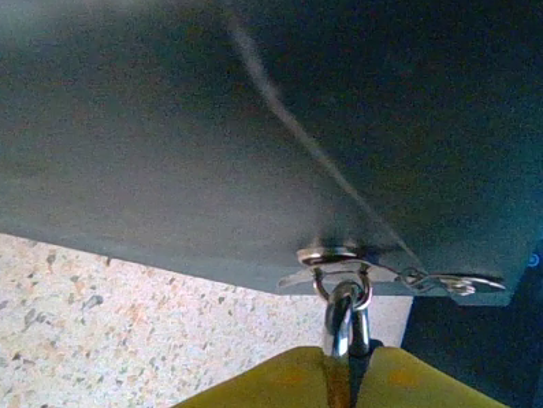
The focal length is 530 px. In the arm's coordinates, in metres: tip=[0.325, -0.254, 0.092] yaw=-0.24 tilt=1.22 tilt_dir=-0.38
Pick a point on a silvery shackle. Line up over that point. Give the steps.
Silvery shackle: at (339, 319)
Going straight down, the gripper lands at: (5, 264)
Offset right in the image: about -0.003 m
Offset up in the image: about 0.019 m (measured in the arm's xy plane; from this camera angle, the point appears below the landing spot)
Image right, in the arm's axes = (cos(yaw), sin(yaw)) = (cos(-0.24), sin(-0.24)) = (0.971, -0.238)
Image up, in the arm's axes = (-sin(yaw), cos(yaw)) = (0.238, 0.971)
Move = offset right * image right + offset up * image up = -0.003 * (0.971, -0.238) + 0.019 * (0.238, 0.971) = (0.002, 0.019) m
New position = tip + move = (0.325, -0.254) + (0.002, 0.019) = (0.327, -0.235) m
Length of the move = sqrt(0.002^2 + 0.019^2) = 0.019 m
Lined up before the move (within 0.02 m)? 0.019 < 0.02, so yes
